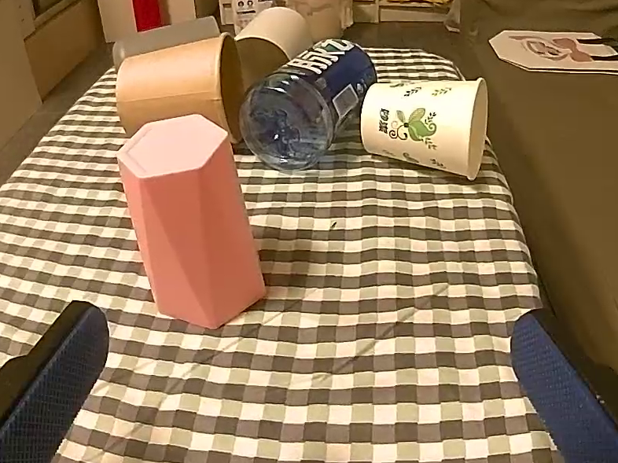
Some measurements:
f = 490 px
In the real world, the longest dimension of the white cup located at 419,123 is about 0.087 m.
